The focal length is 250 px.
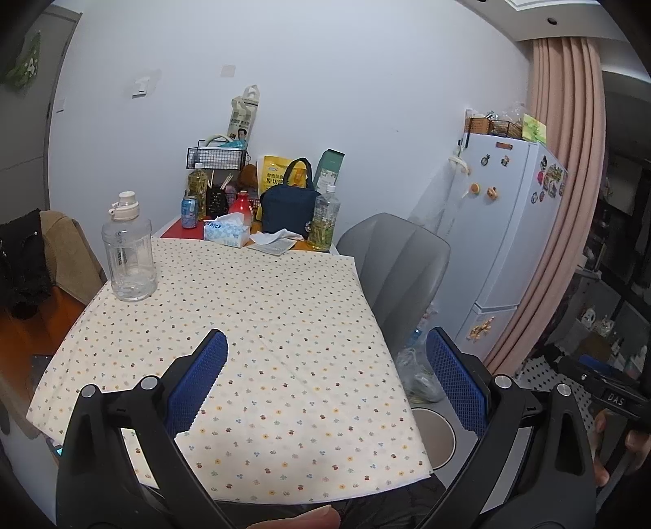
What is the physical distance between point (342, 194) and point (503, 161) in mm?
862

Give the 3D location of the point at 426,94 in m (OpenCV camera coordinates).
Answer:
(0.552, -0.908, 1.065)

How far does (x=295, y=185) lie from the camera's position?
101.7cm

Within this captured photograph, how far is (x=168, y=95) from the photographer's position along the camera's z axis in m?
0.862

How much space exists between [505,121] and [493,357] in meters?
1.437

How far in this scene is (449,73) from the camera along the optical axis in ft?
3.314

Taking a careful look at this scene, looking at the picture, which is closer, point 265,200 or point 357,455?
point 357,455

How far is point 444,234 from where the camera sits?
52.47 inches

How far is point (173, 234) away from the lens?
78.6cm

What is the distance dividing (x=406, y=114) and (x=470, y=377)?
54.14 inches

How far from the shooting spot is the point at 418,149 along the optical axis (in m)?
1.209

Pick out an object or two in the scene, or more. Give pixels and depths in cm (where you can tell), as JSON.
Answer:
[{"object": "dotted cloth", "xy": [244, 334], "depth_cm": 45.9}, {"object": "dark bag", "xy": [289, 212], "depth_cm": 90.3}, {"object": "clear water jug", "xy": [128, 254]}, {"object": "tissue box", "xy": [227, 233], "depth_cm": 75.4}]

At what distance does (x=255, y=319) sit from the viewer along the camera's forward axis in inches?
19.89

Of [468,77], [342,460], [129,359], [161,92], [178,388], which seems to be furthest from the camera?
[468,77]

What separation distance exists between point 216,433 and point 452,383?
1.086 feet

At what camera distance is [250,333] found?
1.523ft

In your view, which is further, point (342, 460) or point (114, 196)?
point (114, 196)

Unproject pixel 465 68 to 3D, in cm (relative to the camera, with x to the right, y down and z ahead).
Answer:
(85.3, -116.6, 99.4)
